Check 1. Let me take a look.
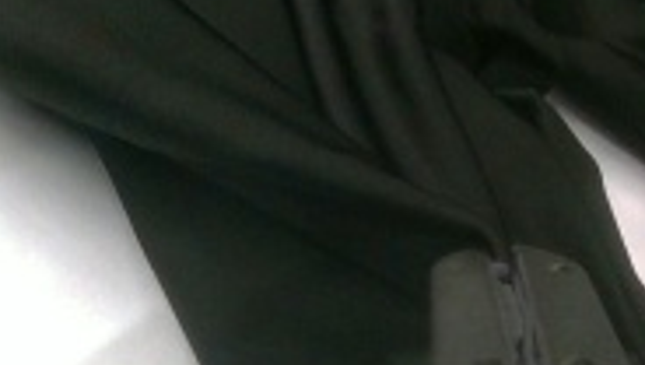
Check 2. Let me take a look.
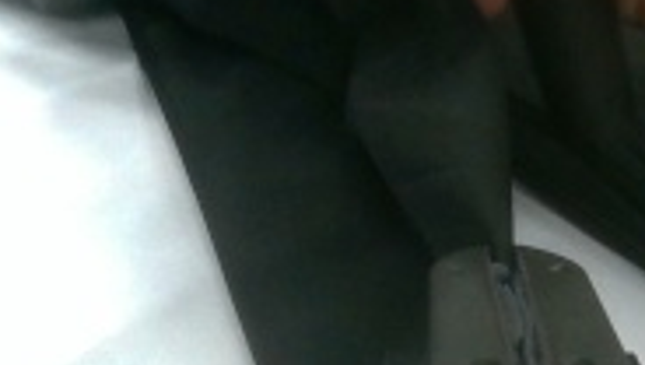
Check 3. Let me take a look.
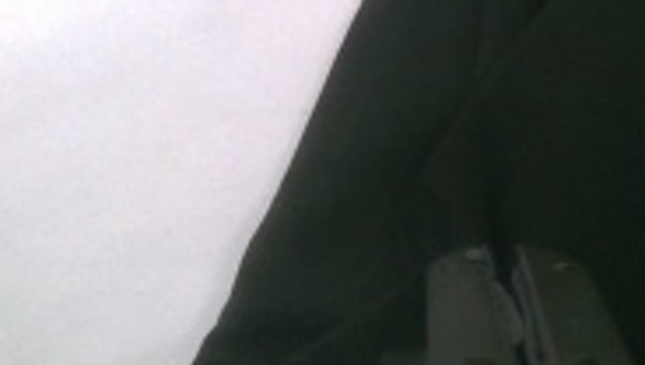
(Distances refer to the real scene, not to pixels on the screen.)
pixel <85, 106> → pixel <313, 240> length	2.1 inches
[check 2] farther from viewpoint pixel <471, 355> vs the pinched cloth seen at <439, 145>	The pinched cloth seen at <439, 145>
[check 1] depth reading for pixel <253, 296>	5.7 inches
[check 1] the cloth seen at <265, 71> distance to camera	7.2 inches
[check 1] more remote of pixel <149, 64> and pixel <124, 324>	Pixel <149, 64>
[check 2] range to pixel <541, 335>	3.4 inches
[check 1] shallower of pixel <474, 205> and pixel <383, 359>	Pixel <383, 359>
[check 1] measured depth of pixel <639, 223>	7.4 inches
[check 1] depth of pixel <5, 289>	5.7 inches
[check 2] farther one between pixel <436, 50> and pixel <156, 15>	Pixel <156, 15>
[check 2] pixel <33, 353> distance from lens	5.9 inches
